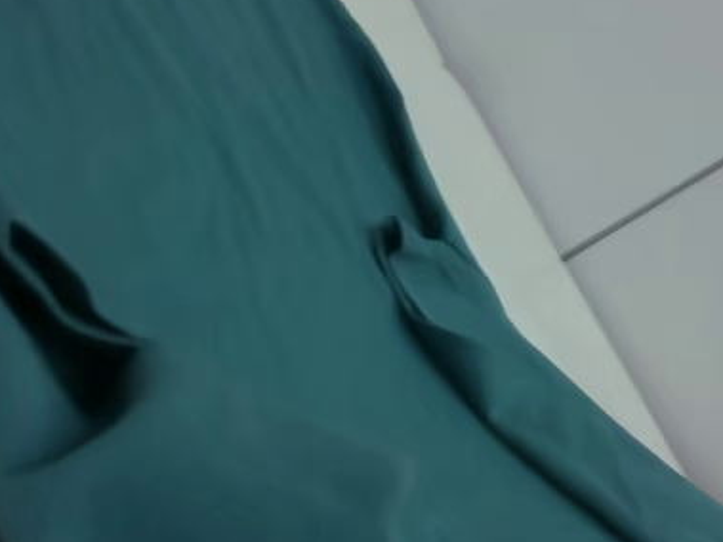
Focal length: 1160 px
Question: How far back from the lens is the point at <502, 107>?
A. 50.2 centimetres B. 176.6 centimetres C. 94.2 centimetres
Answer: C

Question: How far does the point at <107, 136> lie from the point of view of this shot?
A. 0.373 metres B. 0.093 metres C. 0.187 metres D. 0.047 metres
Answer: A

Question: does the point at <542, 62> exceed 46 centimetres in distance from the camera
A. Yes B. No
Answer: A

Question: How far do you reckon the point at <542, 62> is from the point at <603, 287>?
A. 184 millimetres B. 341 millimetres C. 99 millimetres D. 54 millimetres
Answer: A

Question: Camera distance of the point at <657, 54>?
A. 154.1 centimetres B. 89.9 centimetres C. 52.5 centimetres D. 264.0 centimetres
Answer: B

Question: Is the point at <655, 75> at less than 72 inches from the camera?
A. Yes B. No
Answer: A

